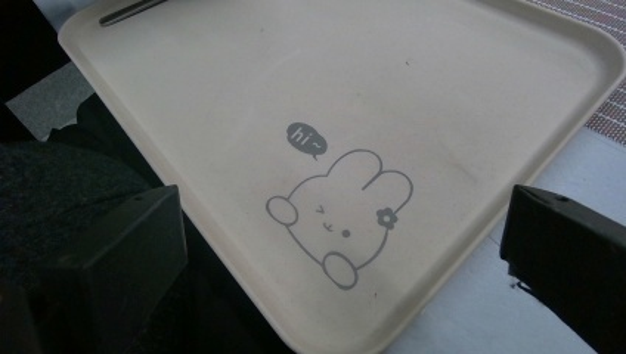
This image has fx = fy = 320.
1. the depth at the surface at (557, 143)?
17.9 centimeters, roughly.
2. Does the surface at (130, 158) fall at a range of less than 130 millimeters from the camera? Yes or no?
no
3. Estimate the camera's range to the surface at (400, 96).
That's 21.4 centimeters.
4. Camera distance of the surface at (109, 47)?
I'd say 28.3 centimeters.
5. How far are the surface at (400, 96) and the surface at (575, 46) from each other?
~12.1 centimeters
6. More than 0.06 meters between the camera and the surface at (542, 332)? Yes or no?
yes
